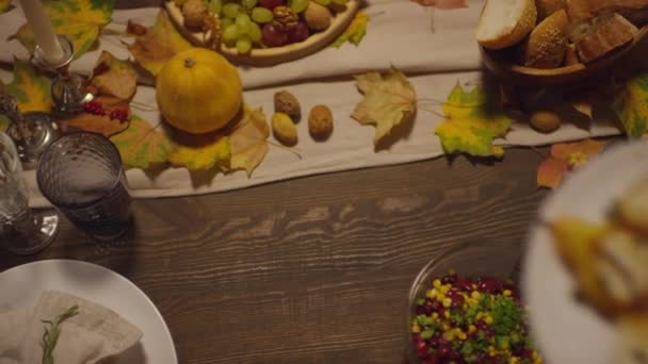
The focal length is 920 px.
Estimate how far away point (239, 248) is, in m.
1.00
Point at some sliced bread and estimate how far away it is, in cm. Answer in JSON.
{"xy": [602, 36], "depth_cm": 96.2}
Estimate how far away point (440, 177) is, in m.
1.03
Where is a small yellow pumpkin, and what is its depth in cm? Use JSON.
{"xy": [198, 91], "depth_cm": 98.6}
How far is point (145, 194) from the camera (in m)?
1.02
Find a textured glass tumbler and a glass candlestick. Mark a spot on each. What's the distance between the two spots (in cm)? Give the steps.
Textured glass tumbler: at (86, 184), depth ≈ 97.9 cm
Glass candlestick: at (64, 81), depth ≈ 105.1 cm
Offset in the image plane ≈ 12.6 cm
Depth offset = 105.1 - 97.9 = 7.2 cm
Total distance = sqrt(offset in the image plane^2 + depth offset^2) = sqrt(12.6^2 + 7.2^2) = 14.5 cm
